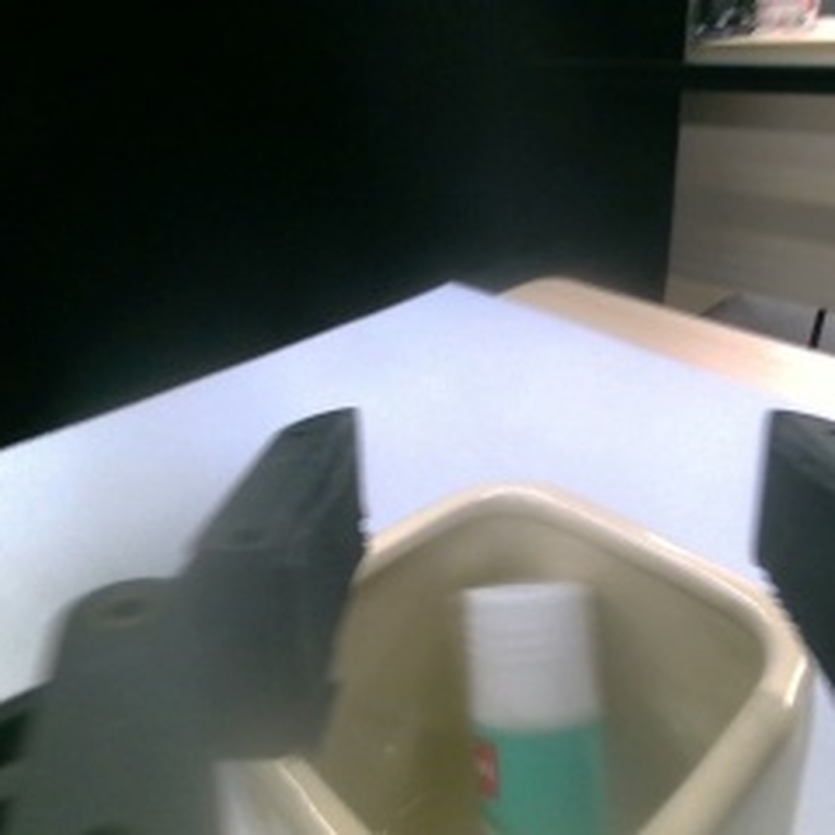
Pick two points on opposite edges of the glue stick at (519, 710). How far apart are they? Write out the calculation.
Physical size ≈ 2.3 cm
Endpoints: (473, 714), (598, 705)
Size in the image = √((598 - 473)² + (714 - 705)²) = 125 px
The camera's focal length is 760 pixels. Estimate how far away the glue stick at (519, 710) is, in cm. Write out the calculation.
Depth = focal length × physical size / size in the image = 760 × 2.3 / 125 = 14.0 cm
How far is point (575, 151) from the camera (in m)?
1.131
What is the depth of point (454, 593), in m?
0.165
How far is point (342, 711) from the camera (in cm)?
15.2
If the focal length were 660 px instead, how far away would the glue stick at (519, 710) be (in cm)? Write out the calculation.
Depth = focal length × physical size / size in the image = 660 × 2.3 / 125 = 12.1 cm
